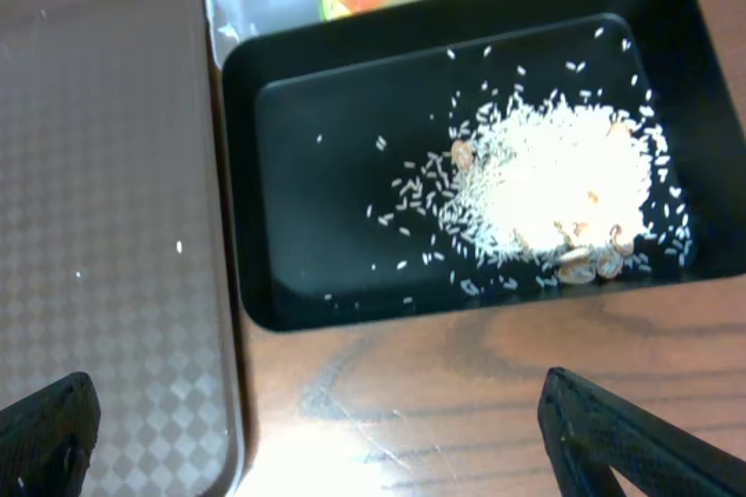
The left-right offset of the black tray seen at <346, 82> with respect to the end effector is 2.3 centimetres to the right.
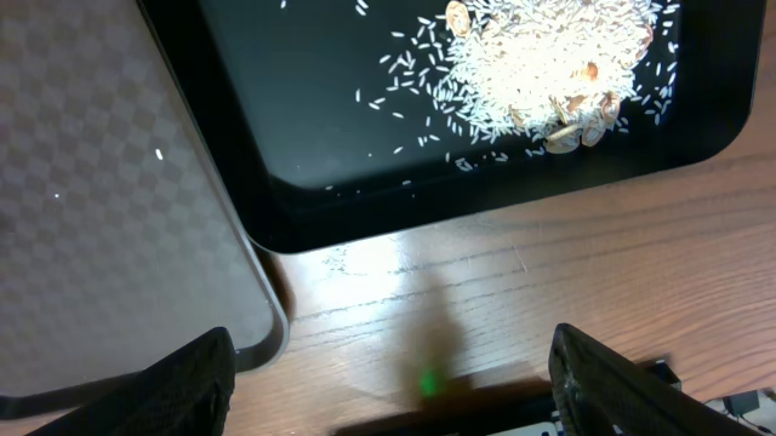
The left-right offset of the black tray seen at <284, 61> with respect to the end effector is 5.8 centimetres to the left.
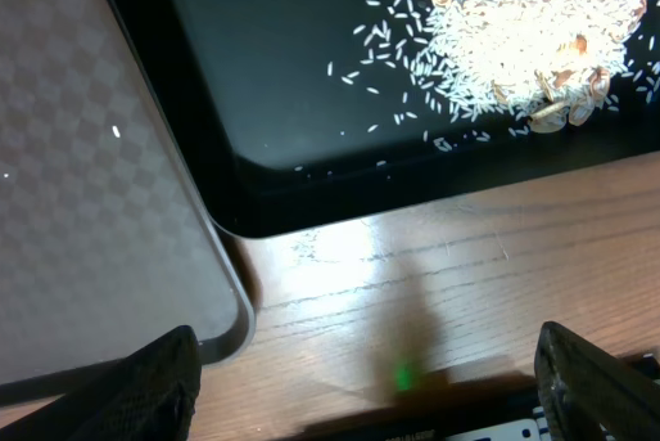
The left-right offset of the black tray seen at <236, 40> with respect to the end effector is 6.6 centimetres to the left.
